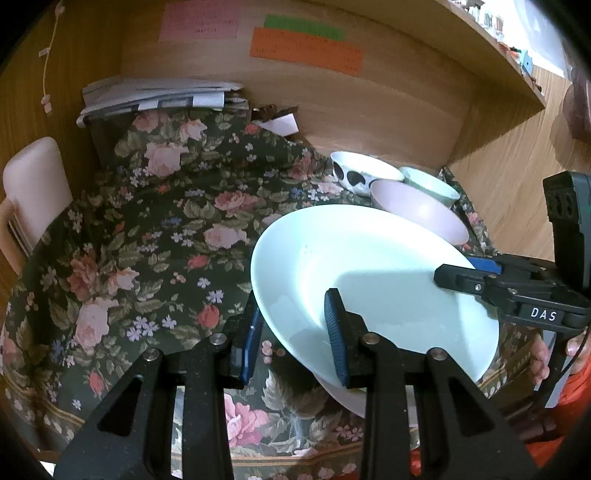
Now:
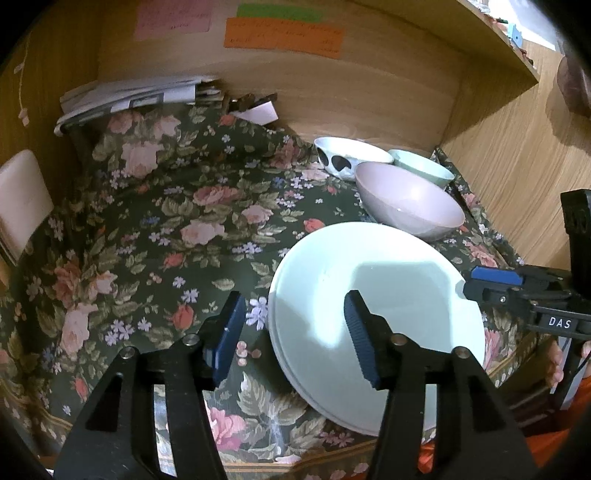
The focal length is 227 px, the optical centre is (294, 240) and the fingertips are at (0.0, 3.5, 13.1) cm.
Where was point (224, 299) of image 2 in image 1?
[246, 298]
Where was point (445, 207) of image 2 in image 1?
[450, 226]
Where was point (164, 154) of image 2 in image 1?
[188, 156]
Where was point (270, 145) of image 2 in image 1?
[290, 156]
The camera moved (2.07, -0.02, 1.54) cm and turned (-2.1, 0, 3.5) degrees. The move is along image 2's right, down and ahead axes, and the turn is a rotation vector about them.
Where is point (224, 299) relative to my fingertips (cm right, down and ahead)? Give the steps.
Same point in image 1: (246, 298)
Lens distortion: too large to triangulate
Estimated depth ≈ 17.0 cm
Right of the camera ≈ -5.6 cm
Down from the camera ≈ 4.7 cm
From the fingertips = (right, down, depth) − fingertips = (-5.6, 4.7, 17.0) − (0.0, 3.5, 13.1) = (-5.6, 1.2, 3.9) cm
Between the fingers? no
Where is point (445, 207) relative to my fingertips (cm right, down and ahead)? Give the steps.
Same point in image 1: (450, 226)
Lens distortion: too large to triangulate
Estimated depth ≈ 26.3 cm
Right of the camera ≈ 21.0 cm
Down from the camera ≈ -4.5 cm
From the fingertips = (right, down, depth) − fingertips = (21.0, -4.5, 26.3) − (0.0, 3.5, 13.1) = (21.0, -8.0, 13.2) cm
Between the fingers? no
